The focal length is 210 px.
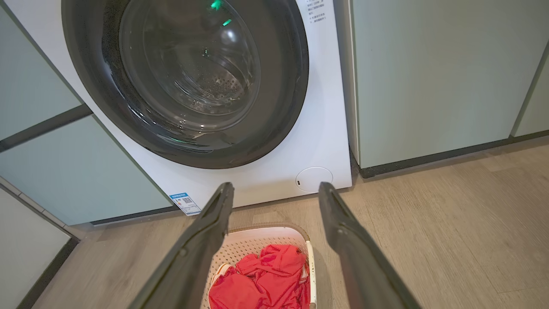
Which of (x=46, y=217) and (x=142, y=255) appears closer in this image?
(x=142, y=255)

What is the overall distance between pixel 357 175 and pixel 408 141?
0.205 meters

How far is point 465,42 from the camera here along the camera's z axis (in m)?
0.428

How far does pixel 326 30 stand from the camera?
409mm

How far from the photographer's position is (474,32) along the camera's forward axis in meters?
0.416

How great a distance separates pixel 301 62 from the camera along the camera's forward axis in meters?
0.405

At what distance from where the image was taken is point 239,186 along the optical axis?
0.681 metres

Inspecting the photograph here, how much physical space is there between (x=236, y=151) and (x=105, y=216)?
2.291ft

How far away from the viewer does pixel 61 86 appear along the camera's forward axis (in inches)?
19.41

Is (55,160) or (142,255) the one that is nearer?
(55,160)

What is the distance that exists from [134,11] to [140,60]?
0.099 m

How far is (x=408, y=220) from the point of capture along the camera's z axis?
563 millimetres

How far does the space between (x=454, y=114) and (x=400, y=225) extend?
0.322 meters

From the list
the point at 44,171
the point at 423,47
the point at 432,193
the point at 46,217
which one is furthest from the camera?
the point at 46,217

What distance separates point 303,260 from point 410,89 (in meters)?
0.472

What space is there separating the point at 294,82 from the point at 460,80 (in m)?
0.399

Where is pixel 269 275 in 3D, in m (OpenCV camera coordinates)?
(-0.007, 0.281, 0.485)

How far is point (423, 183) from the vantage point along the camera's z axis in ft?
2.097

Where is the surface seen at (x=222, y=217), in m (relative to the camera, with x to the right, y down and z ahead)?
(-0.021, 0.027, 0.091)

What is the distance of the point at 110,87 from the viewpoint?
46.7 cm

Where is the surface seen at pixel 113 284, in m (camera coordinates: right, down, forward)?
(-0.538, 0.444, 0.696)

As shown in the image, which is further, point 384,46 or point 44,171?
point 44,171

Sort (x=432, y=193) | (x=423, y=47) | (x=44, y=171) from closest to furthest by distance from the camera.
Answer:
(x=423, y=47) → (x=432, y=193) → (x=44, y=171)
